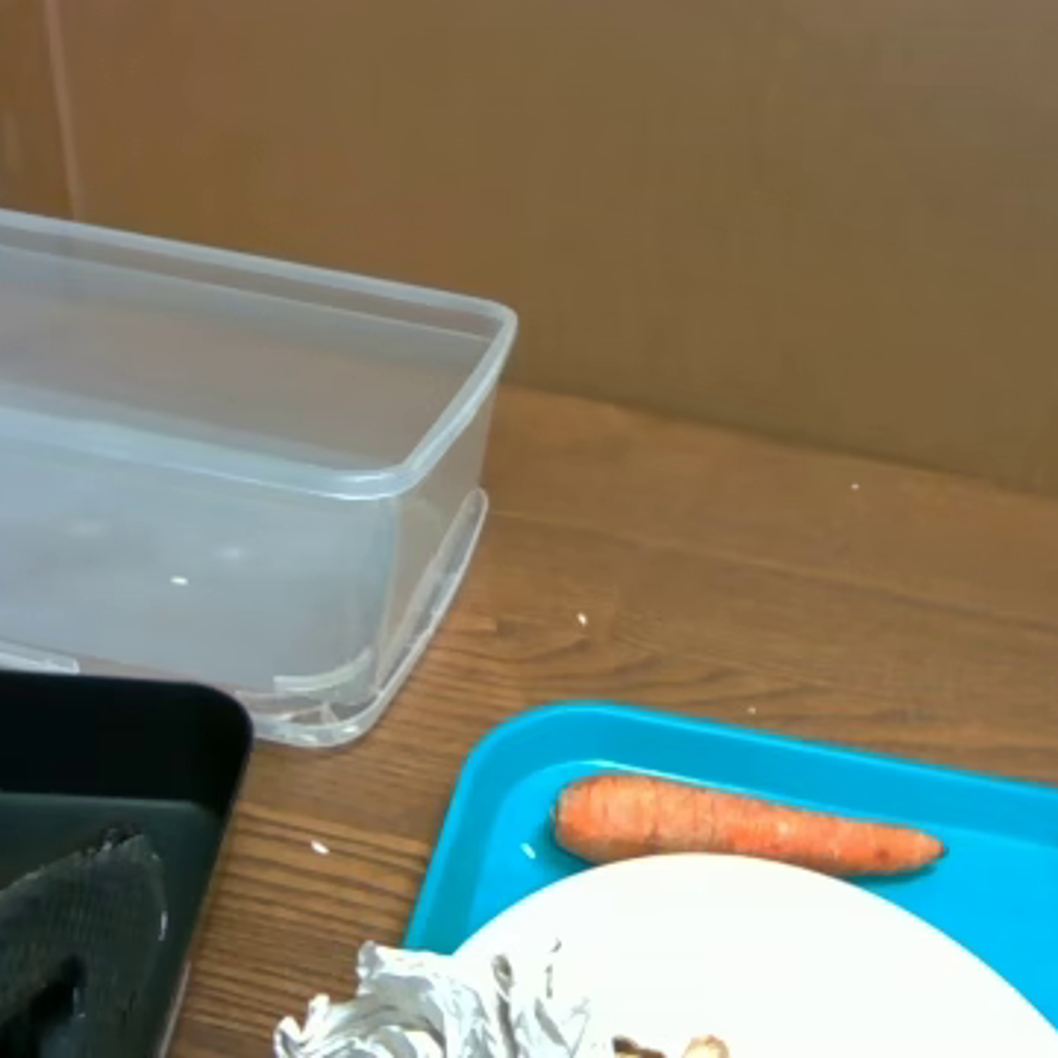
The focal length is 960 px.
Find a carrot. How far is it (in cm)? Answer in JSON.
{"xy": [630, 818], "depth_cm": 28.5}
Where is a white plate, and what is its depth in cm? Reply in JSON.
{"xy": [742, 950], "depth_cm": 27.0}
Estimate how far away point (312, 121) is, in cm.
55.4
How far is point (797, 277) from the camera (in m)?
0.565
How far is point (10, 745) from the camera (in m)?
0.278
